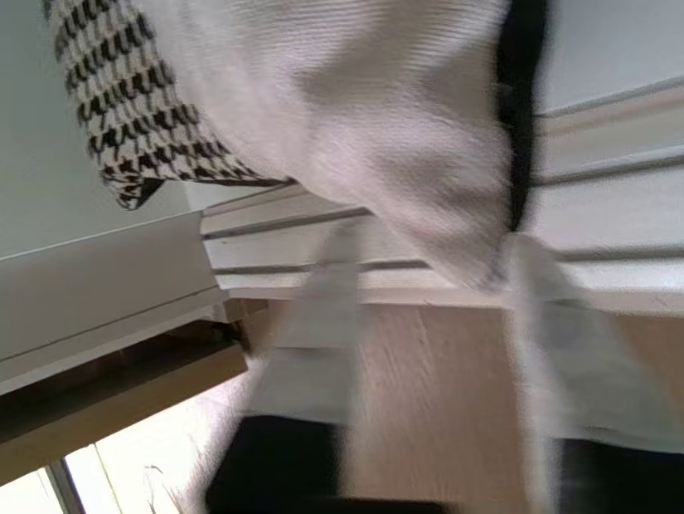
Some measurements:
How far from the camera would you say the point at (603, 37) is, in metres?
~0.223 metres

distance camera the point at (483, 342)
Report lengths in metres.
~0.427 metres

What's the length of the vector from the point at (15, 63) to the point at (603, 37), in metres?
~0.497 metres

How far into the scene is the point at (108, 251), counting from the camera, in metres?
~0.564 metres

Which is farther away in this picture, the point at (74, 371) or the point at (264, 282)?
the point at (74, 371)

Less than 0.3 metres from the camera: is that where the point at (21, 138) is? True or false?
false

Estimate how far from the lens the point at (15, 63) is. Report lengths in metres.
~0.501 metres

